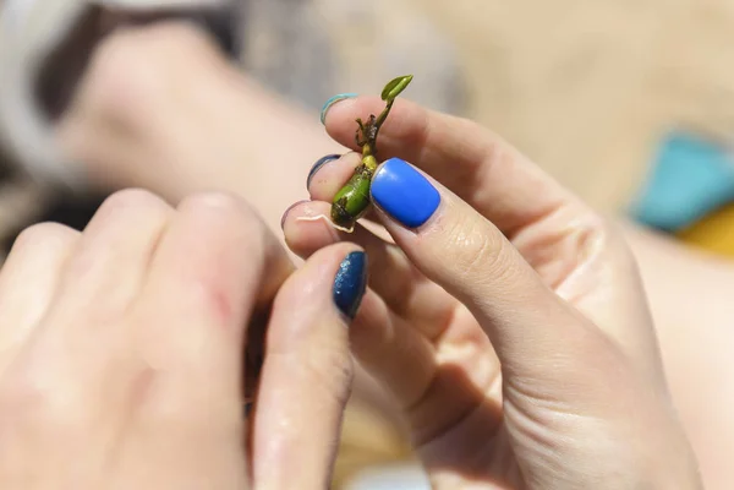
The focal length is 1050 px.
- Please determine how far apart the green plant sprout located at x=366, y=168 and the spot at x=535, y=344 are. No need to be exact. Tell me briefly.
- Looks like 6 centimetres.
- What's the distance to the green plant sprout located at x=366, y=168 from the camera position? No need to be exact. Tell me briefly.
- 24 centimetres from the camera.
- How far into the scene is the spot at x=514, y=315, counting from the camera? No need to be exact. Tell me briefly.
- Estimated at 23 centimetres.
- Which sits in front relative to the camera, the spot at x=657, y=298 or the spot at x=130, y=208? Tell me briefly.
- the spot at x=130, y=208
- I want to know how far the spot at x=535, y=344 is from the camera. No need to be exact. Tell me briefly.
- Estimated at 23 centimetres.
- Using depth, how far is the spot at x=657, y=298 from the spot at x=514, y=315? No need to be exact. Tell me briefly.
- Somewhere around 12 centimetres.
